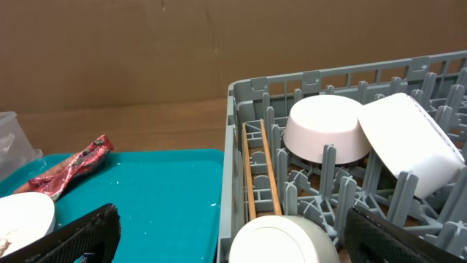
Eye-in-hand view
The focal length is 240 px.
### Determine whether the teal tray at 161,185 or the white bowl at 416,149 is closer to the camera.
white bowl

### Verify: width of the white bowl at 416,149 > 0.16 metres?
no

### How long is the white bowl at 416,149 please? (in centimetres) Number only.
10

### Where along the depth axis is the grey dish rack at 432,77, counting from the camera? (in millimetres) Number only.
378

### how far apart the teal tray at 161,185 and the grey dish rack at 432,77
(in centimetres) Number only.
47

